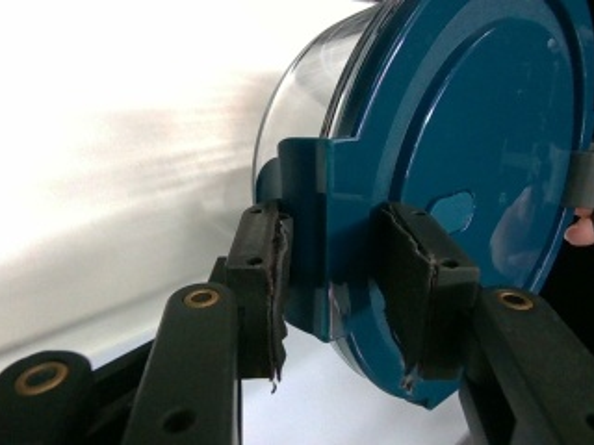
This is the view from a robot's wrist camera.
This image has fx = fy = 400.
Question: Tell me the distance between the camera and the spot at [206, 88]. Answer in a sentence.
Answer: The camera sees the spot at [206, 88] at a depth of 433 millimetres.

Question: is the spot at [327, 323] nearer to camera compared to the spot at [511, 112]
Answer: Yes

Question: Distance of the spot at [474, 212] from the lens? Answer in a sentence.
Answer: The spot at [474, 212] has a depth from the camera of 149 millimetres.

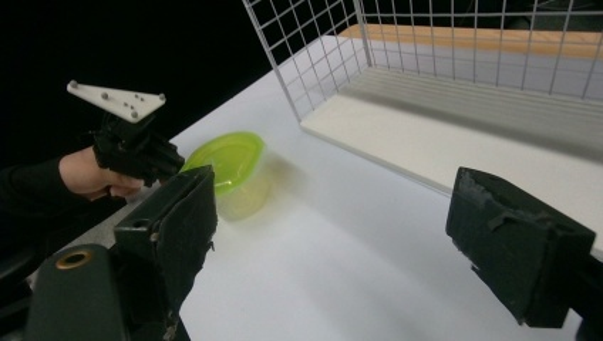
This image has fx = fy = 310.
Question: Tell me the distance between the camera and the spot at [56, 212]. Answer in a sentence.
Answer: The camera sees the spot at [56, 212] at a depth of 426 millimetres.

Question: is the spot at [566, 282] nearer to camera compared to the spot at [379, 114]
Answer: Yes

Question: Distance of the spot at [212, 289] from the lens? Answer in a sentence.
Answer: The spot at [212, 289] has a depth from the camera of 302 millimetres.

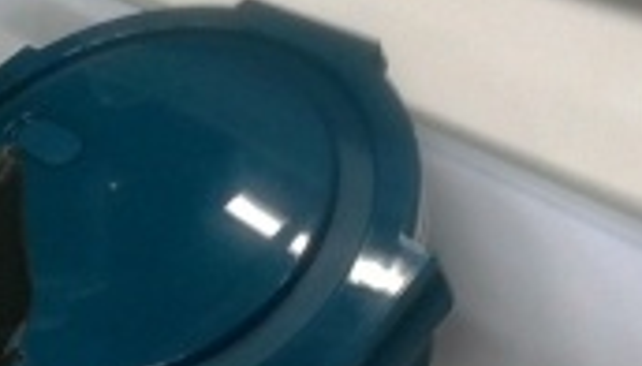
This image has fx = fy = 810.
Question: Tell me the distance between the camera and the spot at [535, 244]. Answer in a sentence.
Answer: The camera sees the spot at [535, 244] at a depth of 252 millimetres.

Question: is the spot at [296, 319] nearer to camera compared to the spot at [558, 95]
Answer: Yes

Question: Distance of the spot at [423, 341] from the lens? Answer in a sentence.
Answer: The spot at [423, 341] has a depth from the camera of 174 millimetres.

